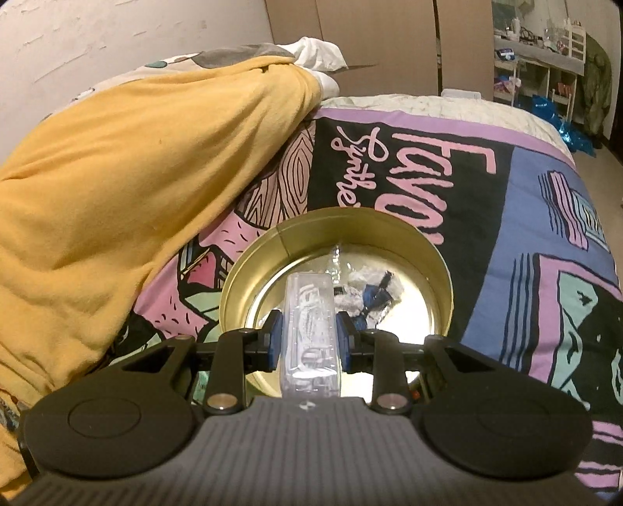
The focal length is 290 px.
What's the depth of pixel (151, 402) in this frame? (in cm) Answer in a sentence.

The depth of pixel (151, 402) is 5 centimetres.

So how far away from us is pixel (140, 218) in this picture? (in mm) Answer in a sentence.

Pixel (140, 218) sits 436 millimetres from the camera.

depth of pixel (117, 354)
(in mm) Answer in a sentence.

The camera sees pixel (117, 354) at a depth of 387 millimetres.

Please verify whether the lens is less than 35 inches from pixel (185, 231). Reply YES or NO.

YES

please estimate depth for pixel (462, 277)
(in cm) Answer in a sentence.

The distance between the lens and pixel (462, 277) is 37 centimetres.

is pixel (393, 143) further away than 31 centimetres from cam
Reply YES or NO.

YES

